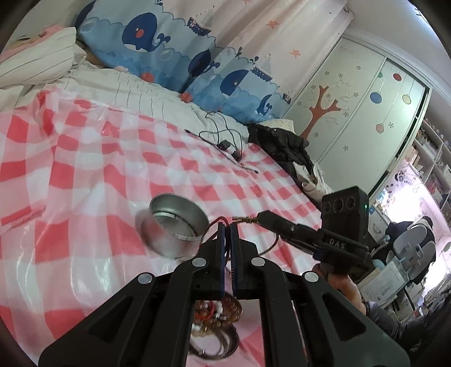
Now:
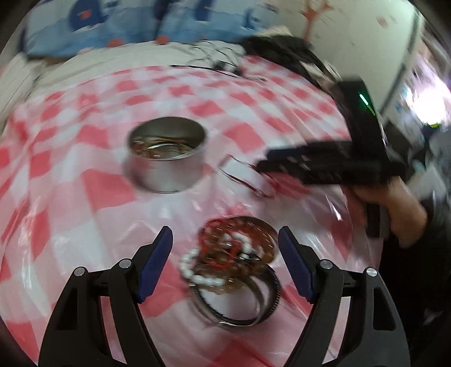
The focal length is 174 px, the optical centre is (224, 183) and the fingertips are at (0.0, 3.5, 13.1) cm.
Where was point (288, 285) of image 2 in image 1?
[244, 340]
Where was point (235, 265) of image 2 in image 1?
[211, 319]
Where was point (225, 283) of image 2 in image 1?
[200, 330]
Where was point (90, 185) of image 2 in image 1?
[112, 230]
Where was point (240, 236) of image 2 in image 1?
[217, 302]
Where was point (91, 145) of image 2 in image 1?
[114, 190]
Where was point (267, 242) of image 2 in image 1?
[234, 309]
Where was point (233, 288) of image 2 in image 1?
[204, 334]
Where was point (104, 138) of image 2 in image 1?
[124, 186]
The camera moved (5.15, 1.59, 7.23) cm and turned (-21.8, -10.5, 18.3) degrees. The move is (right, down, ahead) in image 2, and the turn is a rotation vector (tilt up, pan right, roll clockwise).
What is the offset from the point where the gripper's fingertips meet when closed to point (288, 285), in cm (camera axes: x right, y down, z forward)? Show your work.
Same point in image 1: (244, 340)
Lens distortion: too large to triangulate
Depth: about 13.8 cm
Right of the camera: about 6.1 cm
Down from the camera: about 9.8 cm
From the fingertips = (right, down, depth) - fingertips = (6.1, 9.8, 13.8) - (0.0, 3.5, 13.1) = (6.1, 6.3, 0.7) cm
Would closing now pinch that exact spot? no
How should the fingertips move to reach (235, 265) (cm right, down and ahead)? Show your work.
Same point in image 1: (211, 319)
Lens distortion: too large to triangulate
Depth: about 13.8 cm
Right of the camera: about 0.9 cm
Down from the camera: about 7.0 cm
From the fingertips = (right, down, depth) - fingertips = (0.9, 7.0, 13.8) - (0.0, 3.5, 13.1) = (0.9, 3.5, 0.7) cm
Would closing now pinch that exact spot? no
